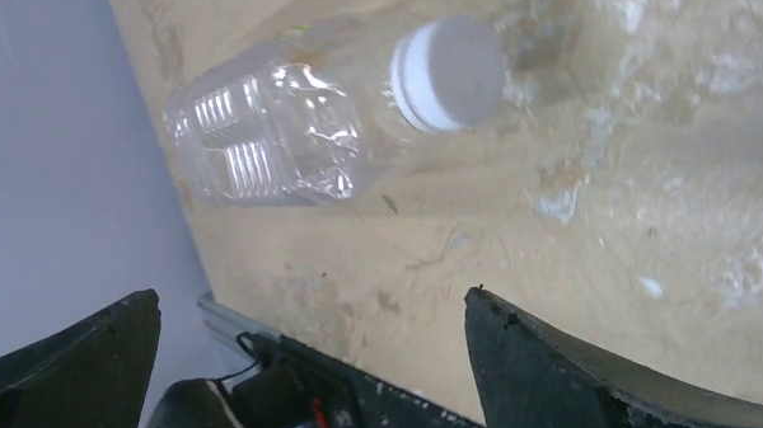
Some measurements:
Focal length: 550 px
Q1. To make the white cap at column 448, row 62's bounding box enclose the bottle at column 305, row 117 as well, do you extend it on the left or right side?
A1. left

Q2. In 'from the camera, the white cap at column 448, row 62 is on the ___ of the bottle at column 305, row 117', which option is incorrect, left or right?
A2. left

